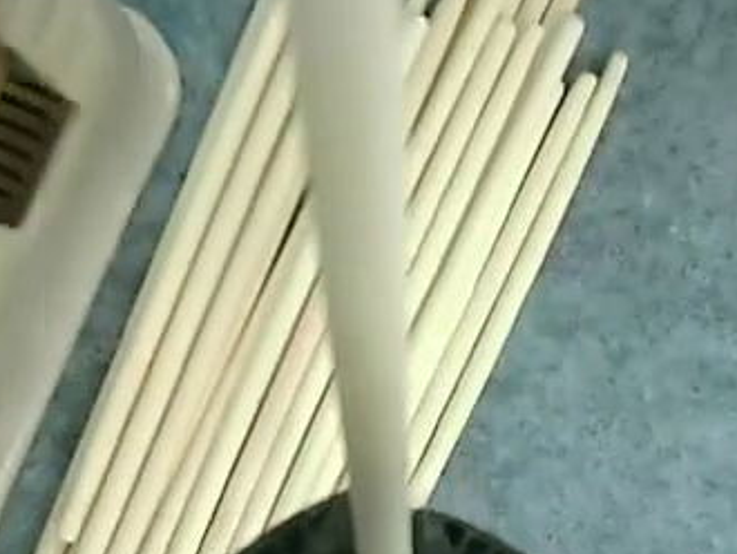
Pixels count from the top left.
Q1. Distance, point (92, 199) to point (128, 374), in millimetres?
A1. 38 millimetres

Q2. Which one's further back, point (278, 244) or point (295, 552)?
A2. point (278, 244)

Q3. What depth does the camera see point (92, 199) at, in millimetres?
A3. 219 millimetres

